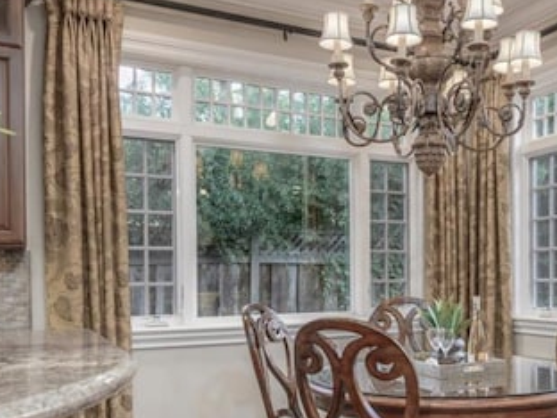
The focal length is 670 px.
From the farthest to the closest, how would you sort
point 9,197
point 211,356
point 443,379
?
point 211,356 → point 9,197 → point 443,379

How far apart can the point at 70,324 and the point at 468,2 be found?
2537mm

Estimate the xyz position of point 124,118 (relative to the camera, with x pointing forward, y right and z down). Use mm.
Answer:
(4256, -898, -523)

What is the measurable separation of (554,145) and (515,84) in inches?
68.2

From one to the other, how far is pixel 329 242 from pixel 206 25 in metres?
1.61

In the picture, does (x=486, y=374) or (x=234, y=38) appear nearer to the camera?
(x=486, y=374)

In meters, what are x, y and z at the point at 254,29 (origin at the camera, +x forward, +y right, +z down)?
(4.48, -0.13, -1.13)

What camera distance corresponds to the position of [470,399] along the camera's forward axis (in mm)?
2275

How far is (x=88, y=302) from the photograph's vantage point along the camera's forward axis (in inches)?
149

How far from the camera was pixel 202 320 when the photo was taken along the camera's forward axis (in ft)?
14.1

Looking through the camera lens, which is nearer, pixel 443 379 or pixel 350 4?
pixel 443 379

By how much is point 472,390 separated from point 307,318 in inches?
87.5

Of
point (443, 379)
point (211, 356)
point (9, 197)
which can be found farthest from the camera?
point (211, 356)

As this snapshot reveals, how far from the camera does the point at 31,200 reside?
3846mm

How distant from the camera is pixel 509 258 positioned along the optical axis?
14.3ft

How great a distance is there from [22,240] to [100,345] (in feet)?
7.28

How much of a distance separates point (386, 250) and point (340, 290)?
48cm

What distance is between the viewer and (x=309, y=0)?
14.8 ft

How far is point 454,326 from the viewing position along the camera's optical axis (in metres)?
2.87

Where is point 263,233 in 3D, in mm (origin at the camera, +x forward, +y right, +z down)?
(4576, -91, 167)

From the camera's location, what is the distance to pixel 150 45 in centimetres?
421

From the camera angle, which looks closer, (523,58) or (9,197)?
(523,58)

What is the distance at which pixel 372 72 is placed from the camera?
191 inches
